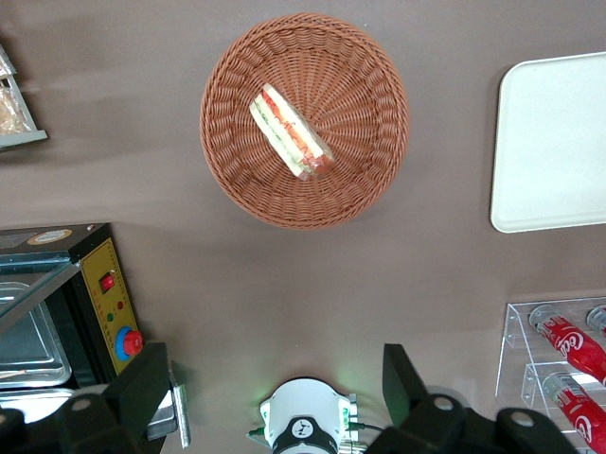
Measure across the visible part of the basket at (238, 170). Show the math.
Actual span ≈ 29.1 cm
Edges: (200, 121), (409, 121)
Apparent span = 409 − 200 = 209 px
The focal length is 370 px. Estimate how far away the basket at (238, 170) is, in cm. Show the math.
Distance from the camera = focal length × actual span ÷ apparent span = 370 × 29.1 ÷ 209 = 51.5 cm
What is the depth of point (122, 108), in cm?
56.0
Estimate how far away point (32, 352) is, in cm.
57.0
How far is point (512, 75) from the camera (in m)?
0.531
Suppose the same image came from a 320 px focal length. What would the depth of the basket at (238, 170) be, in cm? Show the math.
Distance from the camera = focal length × actual span ÷ apparent span = 320 × 29.1 ÷ 209 = 44.6 cm
